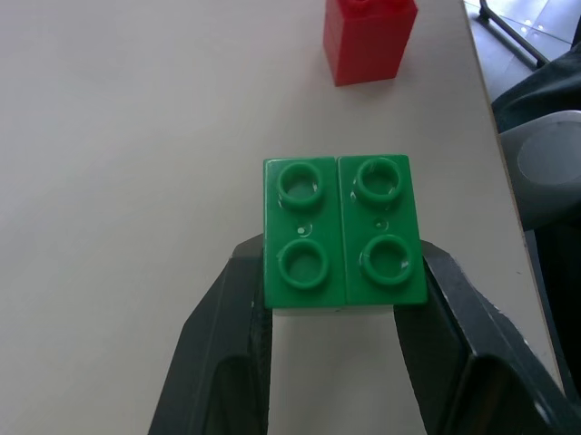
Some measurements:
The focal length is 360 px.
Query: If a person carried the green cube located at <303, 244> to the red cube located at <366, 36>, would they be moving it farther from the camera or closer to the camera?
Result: farther
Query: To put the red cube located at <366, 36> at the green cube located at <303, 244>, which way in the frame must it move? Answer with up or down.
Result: down
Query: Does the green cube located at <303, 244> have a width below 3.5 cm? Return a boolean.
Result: True
